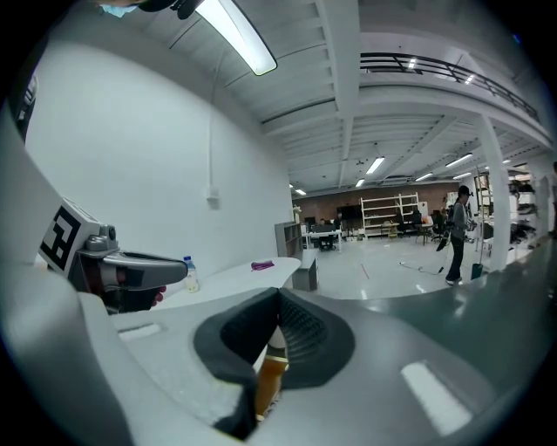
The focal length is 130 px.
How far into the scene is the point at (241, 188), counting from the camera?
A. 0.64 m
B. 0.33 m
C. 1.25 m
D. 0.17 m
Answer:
C
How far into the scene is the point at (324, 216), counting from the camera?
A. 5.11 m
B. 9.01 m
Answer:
A
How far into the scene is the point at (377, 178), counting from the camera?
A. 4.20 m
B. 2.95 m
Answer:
A
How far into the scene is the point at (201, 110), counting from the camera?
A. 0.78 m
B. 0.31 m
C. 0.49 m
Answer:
A
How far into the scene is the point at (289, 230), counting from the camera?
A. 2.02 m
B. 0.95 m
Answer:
A
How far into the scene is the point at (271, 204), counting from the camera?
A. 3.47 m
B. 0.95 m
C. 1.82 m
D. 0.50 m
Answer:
C
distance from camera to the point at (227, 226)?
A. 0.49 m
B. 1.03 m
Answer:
B
